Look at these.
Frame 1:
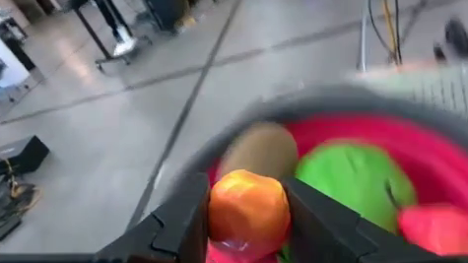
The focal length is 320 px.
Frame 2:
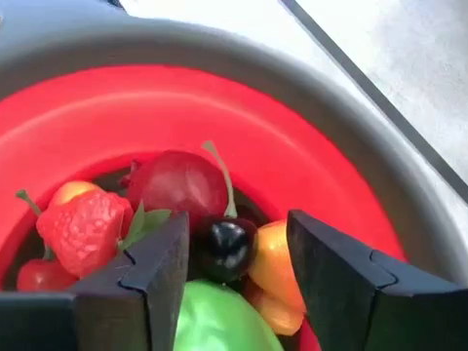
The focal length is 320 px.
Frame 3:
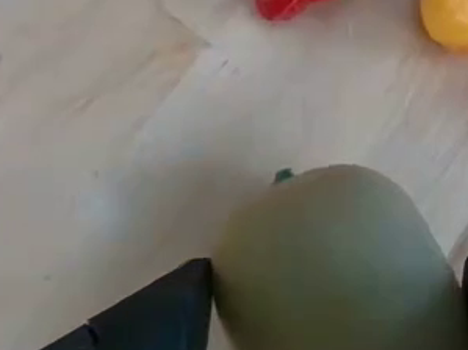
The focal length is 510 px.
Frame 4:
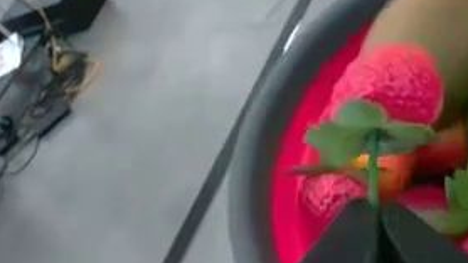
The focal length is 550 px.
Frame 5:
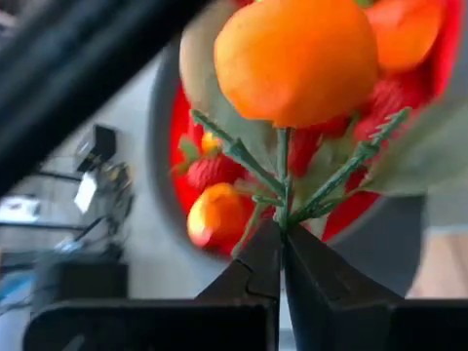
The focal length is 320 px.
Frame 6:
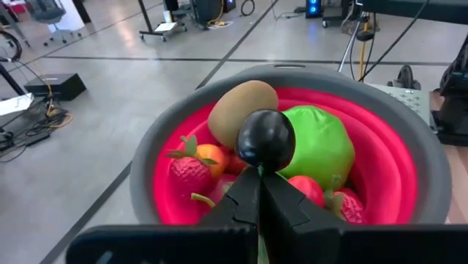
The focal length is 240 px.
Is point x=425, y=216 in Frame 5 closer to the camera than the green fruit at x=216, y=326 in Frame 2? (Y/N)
N
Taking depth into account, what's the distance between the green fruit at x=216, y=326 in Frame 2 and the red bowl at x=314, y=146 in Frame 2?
approx. 0.08 m
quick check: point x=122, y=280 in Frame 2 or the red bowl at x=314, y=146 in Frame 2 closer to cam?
point x=122, y=280 in Frame 2
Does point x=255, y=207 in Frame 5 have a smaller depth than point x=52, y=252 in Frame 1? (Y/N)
Y
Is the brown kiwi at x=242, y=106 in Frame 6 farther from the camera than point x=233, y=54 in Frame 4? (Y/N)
N
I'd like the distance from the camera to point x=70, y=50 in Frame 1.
approx. 5.12 m
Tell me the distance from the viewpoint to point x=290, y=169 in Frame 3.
approx. 0.13 m
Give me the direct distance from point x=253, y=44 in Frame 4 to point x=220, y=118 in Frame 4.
approx. 0.36 m
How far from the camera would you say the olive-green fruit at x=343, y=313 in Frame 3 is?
approx. 0.09 m
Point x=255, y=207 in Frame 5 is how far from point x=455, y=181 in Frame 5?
approx. 0.10 m
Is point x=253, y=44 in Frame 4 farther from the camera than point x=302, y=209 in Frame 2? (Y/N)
Y
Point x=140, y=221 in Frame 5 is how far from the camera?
approx. 2.38 m
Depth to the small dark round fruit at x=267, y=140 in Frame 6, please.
approx. 0.09 m
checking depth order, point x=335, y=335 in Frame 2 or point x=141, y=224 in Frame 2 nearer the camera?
point x=335, y=335 in Frame 2
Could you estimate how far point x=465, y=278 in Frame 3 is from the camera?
approx. 0.10 m
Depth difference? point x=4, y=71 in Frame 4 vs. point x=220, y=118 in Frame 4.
approx. 0.79 m
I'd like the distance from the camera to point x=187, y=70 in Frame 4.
approx. 2.26 m
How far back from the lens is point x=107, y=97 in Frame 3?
approx. 0.13 m
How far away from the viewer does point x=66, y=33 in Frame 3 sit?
approx. 0.13 m
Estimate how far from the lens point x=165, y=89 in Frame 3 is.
approx. 0.13 m
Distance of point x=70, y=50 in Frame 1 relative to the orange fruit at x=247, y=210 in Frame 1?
approx. 5.88 m
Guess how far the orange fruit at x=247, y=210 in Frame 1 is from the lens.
approx. 0.09 m
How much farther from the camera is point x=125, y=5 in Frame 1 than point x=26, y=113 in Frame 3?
4.02 m
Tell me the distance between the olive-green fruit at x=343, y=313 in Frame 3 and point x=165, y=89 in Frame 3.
approx. 0.07 m
